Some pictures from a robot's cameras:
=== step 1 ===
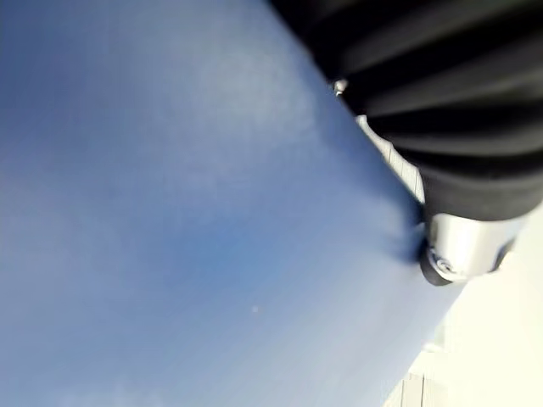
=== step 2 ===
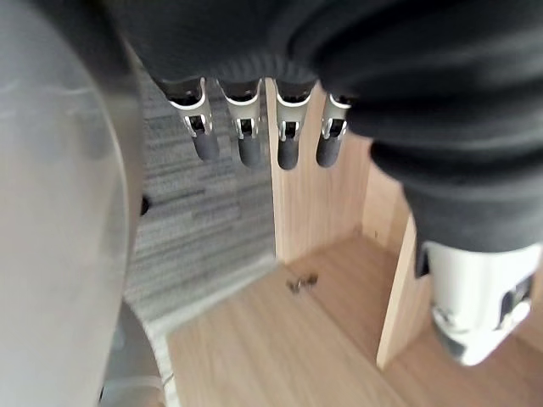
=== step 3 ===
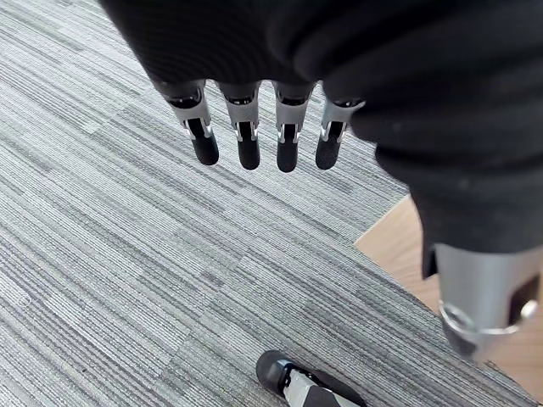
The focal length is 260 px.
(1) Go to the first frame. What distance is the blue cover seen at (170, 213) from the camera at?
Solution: 4.7 centimetres
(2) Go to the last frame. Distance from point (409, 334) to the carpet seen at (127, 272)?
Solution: 53.0 centimetres
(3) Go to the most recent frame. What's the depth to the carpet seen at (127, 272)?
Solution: 47.7 centimetres
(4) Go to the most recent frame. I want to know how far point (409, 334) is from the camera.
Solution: 47.0 centimetres
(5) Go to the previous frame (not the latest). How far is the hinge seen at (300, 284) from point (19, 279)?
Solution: 75.0 centimetres
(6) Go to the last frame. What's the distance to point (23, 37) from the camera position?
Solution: 74.2 centimetres
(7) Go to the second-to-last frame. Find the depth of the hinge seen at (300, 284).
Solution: 79.5 centimetres
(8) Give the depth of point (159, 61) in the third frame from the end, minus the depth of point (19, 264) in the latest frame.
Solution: -42.3 centimetres
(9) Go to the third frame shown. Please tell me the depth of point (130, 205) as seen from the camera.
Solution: 53.8 centimetres
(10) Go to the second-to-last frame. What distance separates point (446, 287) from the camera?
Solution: 6.2 centimetres
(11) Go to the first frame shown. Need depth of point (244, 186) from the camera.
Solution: 5.2 centimetres
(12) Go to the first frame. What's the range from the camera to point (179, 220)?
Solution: 4.7 centimetres
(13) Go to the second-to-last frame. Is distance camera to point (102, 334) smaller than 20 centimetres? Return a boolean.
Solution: True
